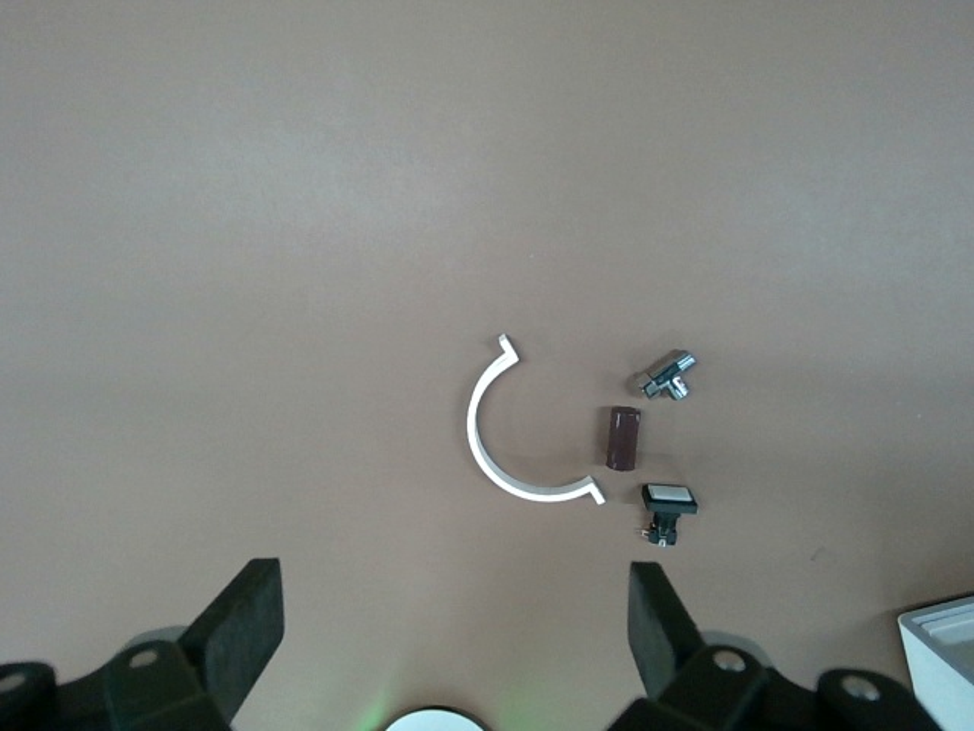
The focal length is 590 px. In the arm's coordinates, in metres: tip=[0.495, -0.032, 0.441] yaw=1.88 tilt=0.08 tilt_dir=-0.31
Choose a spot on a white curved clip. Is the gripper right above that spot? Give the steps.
White curved clip: at (509, 358)
Spot straight below the gripper: (500, 370)
Offset right in the image ≈ 0.008 m
Offset up in the image ≈ 0.012 m
Image right, in the arm's axes = (cos(yaw), sin(yaw)) = (cos(1.88), sin(1.88)) = (-0.304, 0.953)
Image up, in the arm's axes = (-sin(yaw), cos(yaw)) = (-0.953, -0.304)
Move = offset right × image right + offset up × image up = 0.008 × (-0.304, 0.953) + 0.012 × (-0.953, -0.304) = (-0.014, 0.004) m
Goal = tip + move = (0.495, -0.032) + (-0.014, 0.004) = (0.481, -0.028) m
Length of the move = √((-0.014)² + 0.004²) = 0.015 m
Lined up (within 0.02 m)? 0.015 < 0.02, so yes
